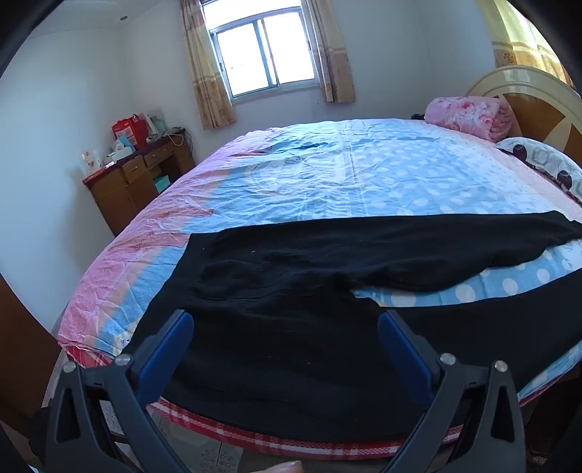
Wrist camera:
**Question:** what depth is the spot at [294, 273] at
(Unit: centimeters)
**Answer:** About 26.6cm.

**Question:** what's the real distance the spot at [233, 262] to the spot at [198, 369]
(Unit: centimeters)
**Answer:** About 15.5cm.

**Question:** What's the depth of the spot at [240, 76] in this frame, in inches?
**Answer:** About 72.3in.

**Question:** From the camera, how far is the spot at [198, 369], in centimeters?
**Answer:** About 19.0cm.

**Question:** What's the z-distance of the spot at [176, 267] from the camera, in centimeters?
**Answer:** About 30.6cm.

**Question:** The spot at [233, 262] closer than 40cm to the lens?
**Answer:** Yes.

